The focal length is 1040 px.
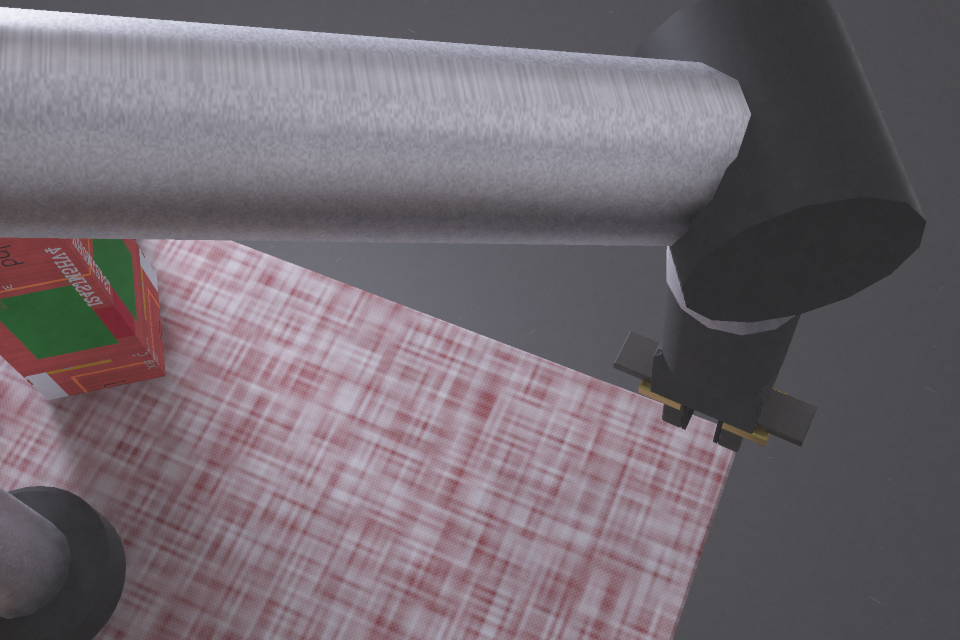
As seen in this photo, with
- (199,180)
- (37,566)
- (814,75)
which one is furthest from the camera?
(37,566)

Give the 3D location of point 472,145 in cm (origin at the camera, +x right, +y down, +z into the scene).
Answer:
(-0.2, -4.3, 25.9)

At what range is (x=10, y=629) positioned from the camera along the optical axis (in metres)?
0.542

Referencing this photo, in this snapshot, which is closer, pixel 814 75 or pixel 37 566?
pixel 814 75

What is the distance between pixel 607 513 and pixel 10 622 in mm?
325

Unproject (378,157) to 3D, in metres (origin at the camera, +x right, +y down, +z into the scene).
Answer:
(-0.025, -0.039, 0.252)

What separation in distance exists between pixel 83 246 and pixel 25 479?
0.174m

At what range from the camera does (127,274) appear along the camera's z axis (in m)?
0.599

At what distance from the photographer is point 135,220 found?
245 millimetres

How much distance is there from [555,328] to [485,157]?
118.4 centimetres

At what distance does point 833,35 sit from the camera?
302mm

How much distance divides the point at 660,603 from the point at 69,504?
32.8cm

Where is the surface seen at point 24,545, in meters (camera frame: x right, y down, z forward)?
(-0.220, 0.109, 0.504)

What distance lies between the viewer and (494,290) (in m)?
1.467

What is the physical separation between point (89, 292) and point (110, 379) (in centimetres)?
10.5

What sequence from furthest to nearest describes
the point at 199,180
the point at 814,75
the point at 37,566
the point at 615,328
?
the point at 615,328 > the point at 37,566 > the point at 814,75 > the point at 199,180

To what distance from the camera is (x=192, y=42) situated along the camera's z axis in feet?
0.796

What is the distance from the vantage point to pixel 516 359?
2.105ft

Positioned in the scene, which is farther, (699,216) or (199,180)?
(699,216)

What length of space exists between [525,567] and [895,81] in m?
1.302

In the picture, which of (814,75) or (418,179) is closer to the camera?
(418,179)

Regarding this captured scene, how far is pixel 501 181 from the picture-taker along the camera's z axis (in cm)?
26.5

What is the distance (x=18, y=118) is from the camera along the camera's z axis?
225 millimetres
